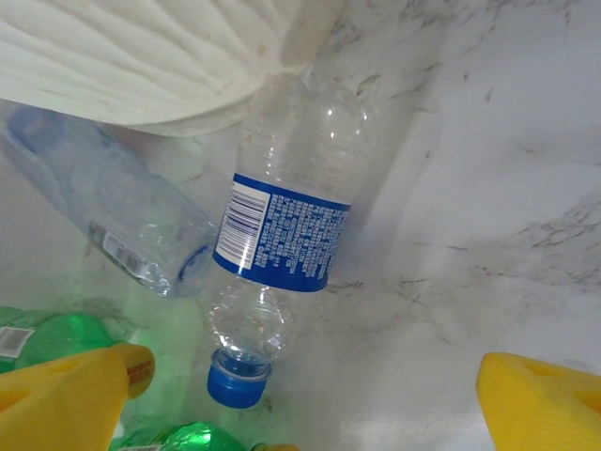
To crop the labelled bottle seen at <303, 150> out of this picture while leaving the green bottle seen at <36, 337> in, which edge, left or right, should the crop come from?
right

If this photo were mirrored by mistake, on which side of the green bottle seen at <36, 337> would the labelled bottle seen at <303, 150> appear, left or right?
left

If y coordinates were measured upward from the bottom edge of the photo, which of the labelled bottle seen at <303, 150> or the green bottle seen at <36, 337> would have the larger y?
the labelled bottle

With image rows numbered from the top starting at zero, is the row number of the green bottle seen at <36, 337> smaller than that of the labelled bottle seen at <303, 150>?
no

